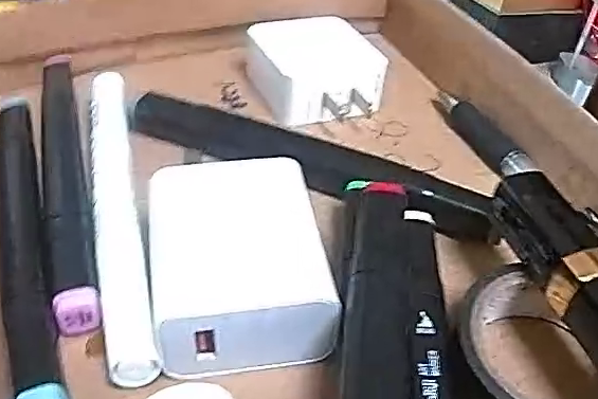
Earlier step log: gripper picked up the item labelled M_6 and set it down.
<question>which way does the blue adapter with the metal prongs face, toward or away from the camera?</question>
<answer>It's white, not blue; prongs face the camera</answer>
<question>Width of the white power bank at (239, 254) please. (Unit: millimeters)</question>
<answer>46 mm</answer>
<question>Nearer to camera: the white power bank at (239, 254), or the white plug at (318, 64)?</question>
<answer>the white power bank</answer>
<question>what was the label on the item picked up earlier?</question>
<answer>M_6</answer>
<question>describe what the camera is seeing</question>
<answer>A brown cardboard box or tray holding two white power adapters, several black markers, a white marker-like tube, a pen and a roll of tape.</answer>
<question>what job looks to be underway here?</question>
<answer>Probably sorting or picking items from a box</answer>
